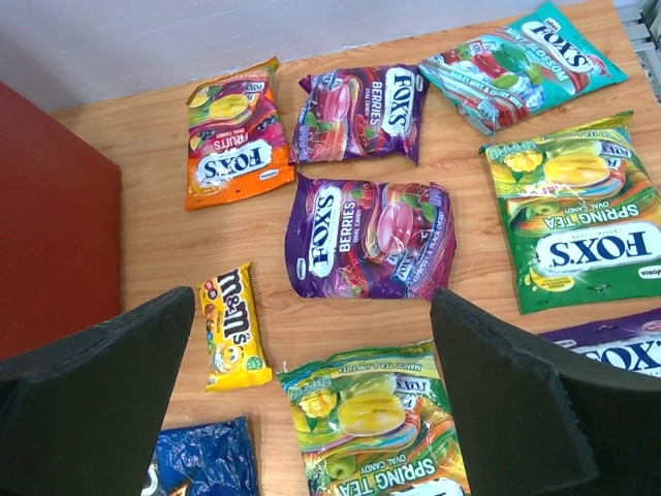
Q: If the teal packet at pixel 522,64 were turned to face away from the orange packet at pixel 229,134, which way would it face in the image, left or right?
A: right
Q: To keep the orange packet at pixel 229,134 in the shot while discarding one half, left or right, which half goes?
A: right
